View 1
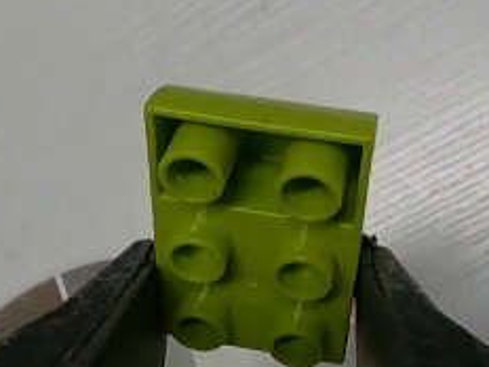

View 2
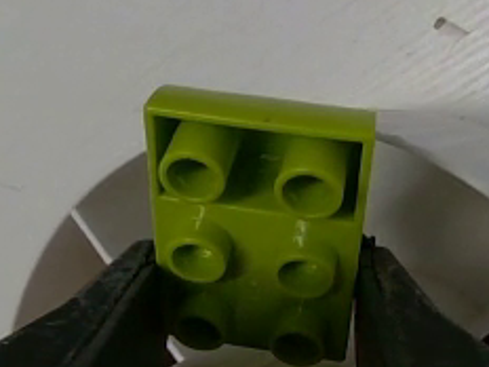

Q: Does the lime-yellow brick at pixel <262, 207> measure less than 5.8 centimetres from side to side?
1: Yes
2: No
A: 1
